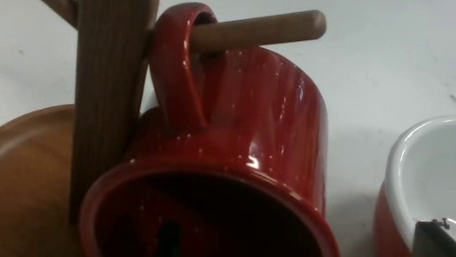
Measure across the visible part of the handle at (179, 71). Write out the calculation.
Physical span ≈ 4.7 cm
Endpoints: (174, 129), (185, 4)
Span in the image = √((185 − 174)² + (129 − 4)²) = 125 px
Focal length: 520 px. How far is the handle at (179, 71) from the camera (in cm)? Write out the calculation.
Depth = focal length × physical span / span in the image = 520 × 4.7 / 125 = 19.6 cm
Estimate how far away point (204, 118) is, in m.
0.197
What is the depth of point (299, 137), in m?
0.212
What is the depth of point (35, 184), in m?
0.308
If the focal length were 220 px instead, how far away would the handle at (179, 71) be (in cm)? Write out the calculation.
Depth = focal length × physical span / span in the image = 220 × 4.7 / 125 = 8.3 cm
